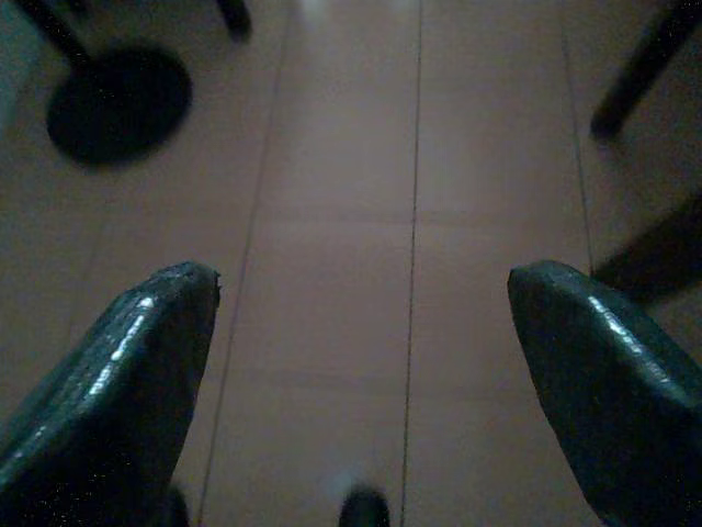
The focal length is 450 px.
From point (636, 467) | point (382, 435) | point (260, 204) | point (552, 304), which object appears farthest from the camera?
point (260, 204)

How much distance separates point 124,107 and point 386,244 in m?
0.599

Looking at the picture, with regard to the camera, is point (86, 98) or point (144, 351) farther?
point (86, 98)

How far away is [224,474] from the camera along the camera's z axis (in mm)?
633

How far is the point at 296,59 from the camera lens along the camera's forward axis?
87.6 centimetres

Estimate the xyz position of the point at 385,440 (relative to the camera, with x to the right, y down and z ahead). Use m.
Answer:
(0.046, 0.259, 0.636)

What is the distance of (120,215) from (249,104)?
0.320m

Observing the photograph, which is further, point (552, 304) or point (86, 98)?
point (86, 98)

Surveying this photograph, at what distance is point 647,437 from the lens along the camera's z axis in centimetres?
6.0

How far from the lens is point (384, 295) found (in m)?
0.706

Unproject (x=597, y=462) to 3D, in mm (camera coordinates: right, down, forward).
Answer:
(39, 32, 71)

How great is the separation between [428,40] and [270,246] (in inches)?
19.98

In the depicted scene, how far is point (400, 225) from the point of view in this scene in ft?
2.441

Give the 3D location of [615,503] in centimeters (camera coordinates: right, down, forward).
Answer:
(4.0, 3.7, 6.7)

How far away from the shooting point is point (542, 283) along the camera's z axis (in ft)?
0.284

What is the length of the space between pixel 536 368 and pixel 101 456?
7.8 centimetres

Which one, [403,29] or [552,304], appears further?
[403,29]

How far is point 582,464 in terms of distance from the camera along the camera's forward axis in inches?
2.93

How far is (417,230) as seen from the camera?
73.9cm

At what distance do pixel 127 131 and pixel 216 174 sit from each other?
21.1 centimetres

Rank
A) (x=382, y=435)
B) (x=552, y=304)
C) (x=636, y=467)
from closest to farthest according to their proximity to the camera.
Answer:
1. (x=636, y=467)
2. (x=552, y=304)
3. (x=382, y=435)

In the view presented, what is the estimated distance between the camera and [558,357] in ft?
0.267

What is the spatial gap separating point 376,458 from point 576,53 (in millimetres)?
793
